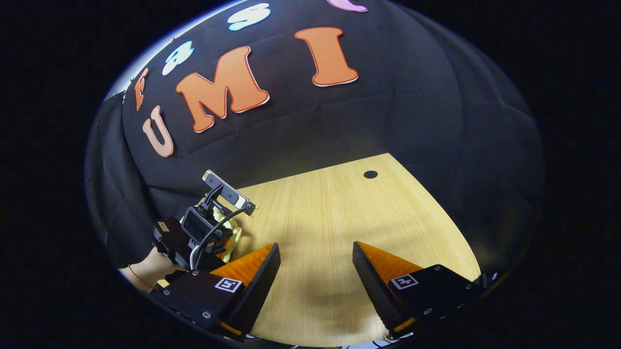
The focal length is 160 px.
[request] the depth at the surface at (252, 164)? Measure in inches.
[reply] Around 26.2 in.
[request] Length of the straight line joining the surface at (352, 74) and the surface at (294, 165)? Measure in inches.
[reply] Estimated: 19.2 in.
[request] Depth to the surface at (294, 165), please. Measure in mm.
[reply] 683 mm from the camera.
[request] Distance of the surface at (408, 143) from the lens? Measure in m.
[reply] Roughly 0.597 m.
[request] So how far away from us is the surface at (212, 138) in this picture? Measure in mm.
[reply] Roughly 552 mm.
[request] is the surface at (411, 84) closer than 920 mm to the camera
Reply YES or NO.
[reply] YES
